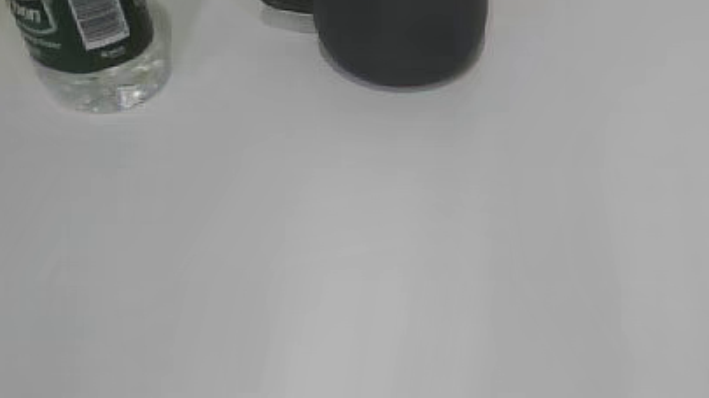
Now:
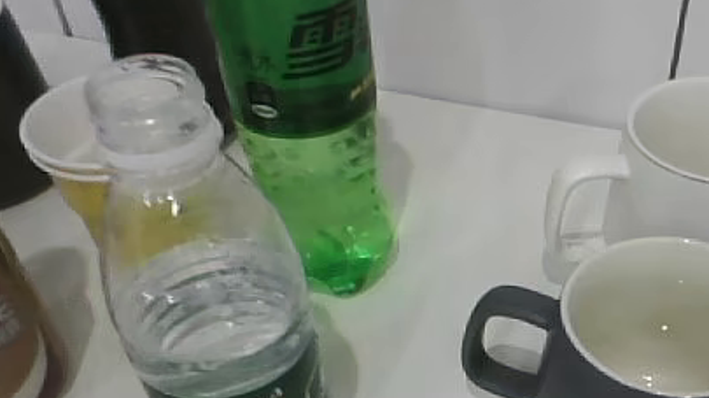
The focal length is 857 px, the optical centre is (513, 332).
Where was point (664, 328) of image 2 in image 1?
out of view
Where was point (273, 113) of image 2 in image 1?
out of view
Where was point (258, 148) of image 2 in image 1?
out of view
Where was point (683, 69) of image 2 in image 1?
out of view
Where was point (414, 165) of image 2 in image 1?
out of view
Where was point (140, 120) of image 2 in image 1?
out of view
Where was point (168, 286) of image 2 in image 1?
out of view
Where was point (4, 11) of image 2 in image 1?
out of view
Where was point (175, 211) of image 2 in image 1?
out of view
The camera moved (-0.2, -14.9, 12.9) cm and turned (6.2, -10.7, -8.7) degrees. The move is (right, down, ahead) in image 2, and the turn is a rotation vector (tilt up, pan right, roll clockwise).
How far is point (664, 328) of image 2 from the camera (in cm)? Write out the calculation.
Same point in image 1: out of view, so can't triangulate
Depth ≈ 32.4 cm
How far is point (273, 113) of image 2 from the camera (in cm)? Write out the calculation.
Same point in image 1: out of view, so can't triangulate
Depth ≈ 32.8 cm
